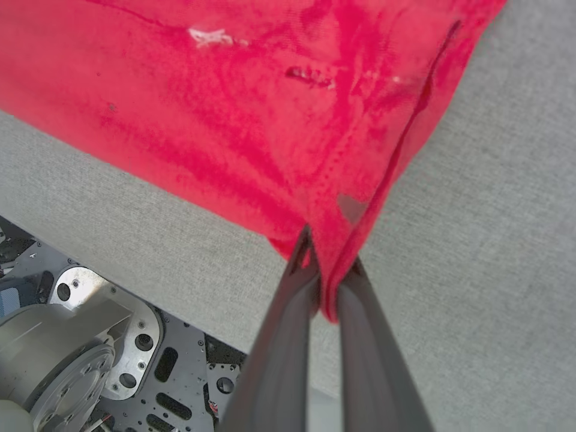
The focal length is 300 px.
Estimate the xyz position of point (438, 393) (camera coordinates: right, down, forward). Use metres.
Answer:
(0.084, 0.100, 0.155)

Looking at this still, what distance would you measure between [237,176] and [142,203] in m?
0.066

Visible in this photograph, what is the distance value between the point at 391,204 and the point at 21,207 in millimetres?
229

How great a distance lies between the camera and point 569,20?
107 mm

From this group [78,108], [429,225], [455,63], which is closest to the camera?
[455,63]

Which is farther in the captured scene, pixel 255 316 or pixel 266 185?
pixel 255 316

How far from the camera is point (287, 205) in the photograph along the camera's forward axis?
0.447ft

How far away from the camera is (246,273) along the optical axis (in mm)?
167

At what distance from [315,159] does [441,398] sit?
15.0 centimetres

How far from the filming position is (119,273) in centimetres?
19.8

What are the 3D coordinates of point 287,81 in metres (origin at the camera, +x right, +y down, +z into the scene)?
(0.000, -0.060, 0.130)

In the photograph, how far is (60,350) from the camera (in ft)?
1.147

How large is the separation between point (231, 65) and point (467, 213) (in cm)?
12.9

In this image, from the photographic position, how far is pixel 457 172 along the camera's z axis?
12.7cm

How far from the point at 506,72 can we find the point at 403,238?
0.282 feet

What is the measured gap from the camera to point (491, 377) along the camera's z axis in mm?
145

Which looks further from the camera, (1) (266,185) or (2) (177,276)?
(2) (177,276)

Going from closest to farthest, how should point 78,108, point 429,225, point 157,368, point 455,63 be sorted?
point 455,63
point 429,225
point 78,108
point 157,368

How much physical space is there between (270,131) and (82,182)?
0.121m

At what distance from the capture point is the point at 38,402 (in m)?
0.321

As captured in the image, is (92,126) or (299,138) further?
(92,126)

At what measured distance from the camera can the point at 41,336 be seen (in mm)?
355

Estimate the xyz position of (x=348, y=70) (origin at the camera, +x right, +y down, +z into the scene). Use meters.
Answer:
(0.026, -0.063, 0.123)
